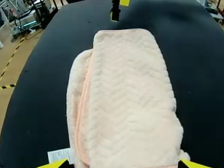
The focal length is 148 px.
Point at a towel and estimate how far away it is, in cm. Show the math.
Pixel: (127, 101)
Endpoints: (67, 127), (175, 99)
Size in pixels = sqrt((175 - 67)**2 + (127 - 99)**2) = 112 px
True size ~ 19.7 cm
Depth = focal length * true size / size in pixels = 148 * 19.7 / 112 = 26.0 cm
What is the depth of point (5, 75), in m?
1.404
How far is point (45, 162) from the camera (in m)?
0.239
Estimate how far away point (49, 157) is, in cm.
22.4
